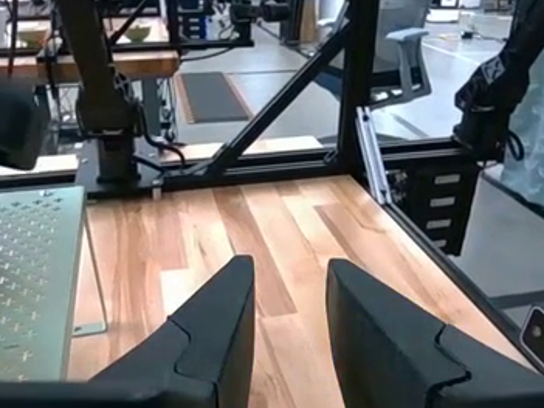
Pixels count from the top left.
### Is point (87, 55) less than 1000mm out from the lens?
Yes

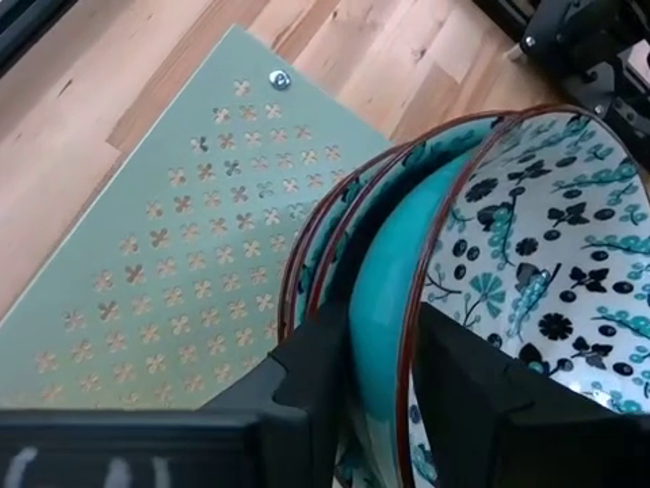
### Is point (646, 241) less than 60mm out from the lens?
No

